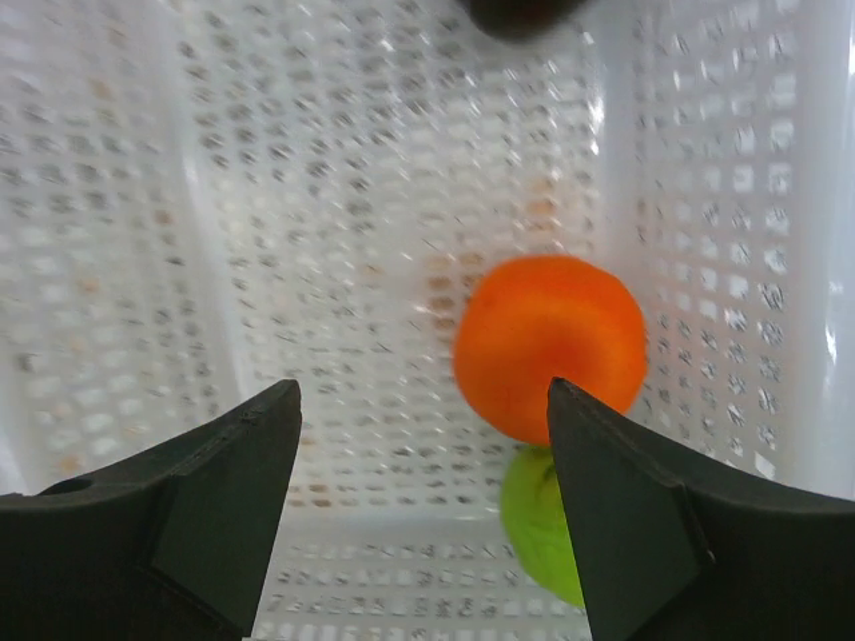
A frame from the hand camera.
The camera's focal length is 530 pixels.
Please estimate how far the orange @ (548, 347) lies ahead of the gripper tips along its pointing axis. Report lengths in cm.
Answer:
2.8 cm.
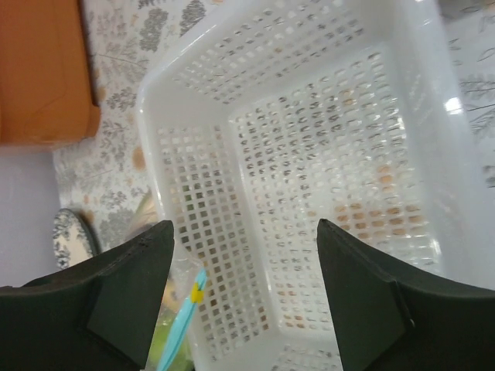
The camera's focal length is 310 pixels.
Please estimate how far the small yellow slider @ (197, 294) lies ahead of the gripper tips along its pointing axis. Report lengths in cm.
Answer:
0.5 cm.
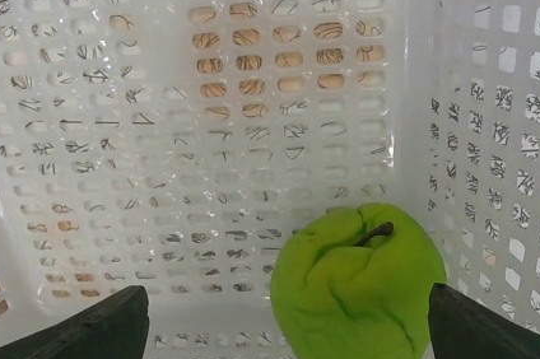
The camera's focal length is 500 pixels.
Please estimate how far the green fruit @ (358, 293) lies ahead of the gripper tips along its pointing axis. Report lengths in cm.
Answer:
1.1 cm.
